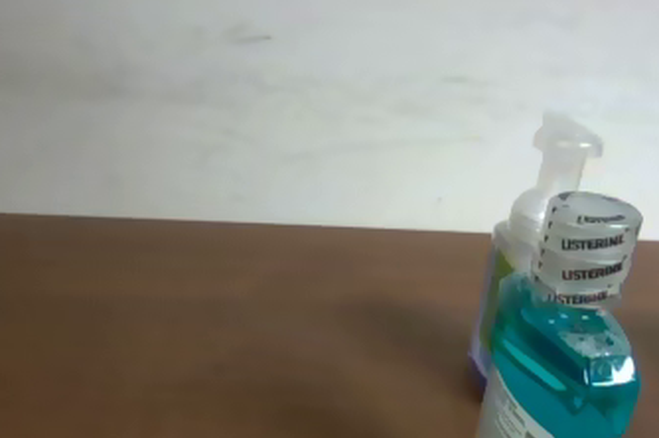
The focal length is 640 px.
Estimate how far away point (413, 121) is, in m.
0.58
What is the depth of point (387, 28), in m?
0.54
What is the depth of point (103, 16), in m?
0.53
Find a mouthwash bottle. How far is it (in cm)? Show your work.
Pixel: (561, 395)
Edge pixels: (488, 386), (629, 416)
Span in pixels = sqrt((629 - 488)**2 + (416 - 386)**2) = 144 px
Physical span ~ 5.3 cm
Depth = focal length * physical span / span in pixels = 640 * 5.3 / 144 = 23.6 cm
